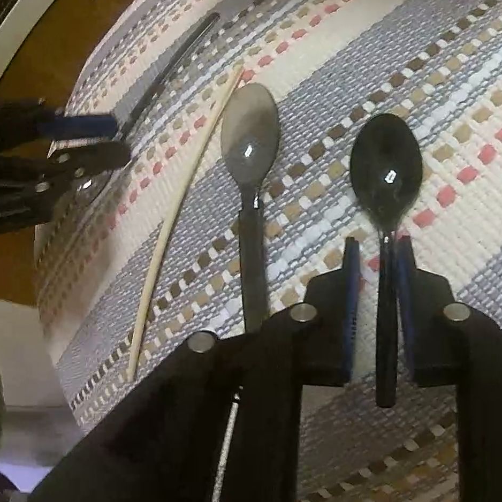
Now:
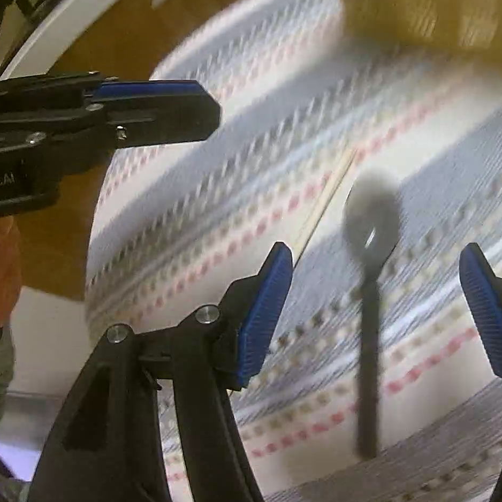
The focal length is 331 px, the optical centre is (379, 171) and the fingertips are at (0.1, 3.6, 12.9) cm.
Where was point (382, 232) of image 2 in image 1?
[259, 149]
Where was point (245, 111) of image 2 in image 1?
[152, 65]
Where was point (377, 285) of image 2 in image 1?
[257, 212]
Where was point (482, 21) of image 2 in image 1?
out of view
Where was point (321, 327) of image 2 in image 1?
[207, 270]
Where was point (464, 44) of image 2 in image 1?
out of view
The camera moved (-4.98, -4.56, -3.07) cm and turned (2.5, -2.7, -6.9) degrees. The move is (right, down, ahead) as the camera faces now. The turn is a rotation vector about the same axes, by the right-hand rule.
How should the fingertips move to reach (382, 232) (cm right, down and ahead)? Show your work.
Same point in image 1: (259, 149)
Lens distortion: small
With the camera's turn undone = (259, 149) rotated by (-2.5, 2.7, 6.9) degrees = (279, 151)
Disparity in x = 279 - 382 = -103 px
Pixels from centre = 279 - 379 = -100 px
Depth = (focal length * move right - pixels from centre * move ahead) / disparity = (331 * (-4.98) - (-100) * (-3.07)) / (-103) = (-1648.38 - 307) / (-103) = -1955.38 / (-103) = 19.0 cm
Right of the camera = (x - centre x) * depth / focal length = (382 - 379) * 19.0 / 331 = 0.2 cm
Down from the camera = (y - centre y) * depth / focal length = (232 - 171) * 19.0 / 331 = 3.5 cm
From the fingertips = (right, down, depth) - fingertips = (0.2, 3.5, 19.0) - (0.1, 3.6, 12.9) = (0.1, -0.1, 6.1) cm
Between the fingers? no
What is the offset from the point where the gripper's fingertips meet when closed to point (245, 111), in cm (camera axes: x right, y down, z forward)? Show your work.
Same point in image 1: (152, 65)
Lens distortion: too large to triangulate
Depth ~ 24.6 cm
Right of the camera ~ -10.7 cm
Down from the camera ~ -4.8 cm
From the fingertips = (right, down, depth) - fingertips = (-10.7, -4.8, 24.6) - (0.1, 3.6, 12.9) = (-10.8, -8.4, 11.7) cm
Between the fingers? no
